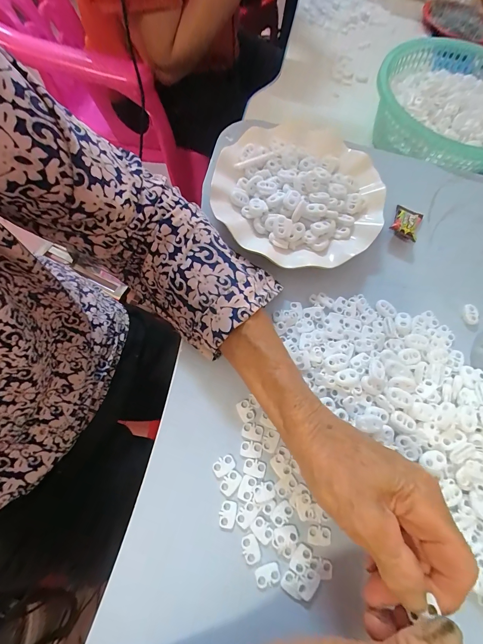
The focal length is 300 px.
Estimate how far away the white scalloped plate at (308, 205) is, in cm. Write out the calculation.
Edges: (209, 194), (386, 193)
Actual span ≈ 19.1 cm
Span in pixels = √((386 - 209)² + (194 - 193)²) = 177 px
Depth = focal length × actual span / span in pixels = 300 × 19.1 / 177 = 32.4 cm
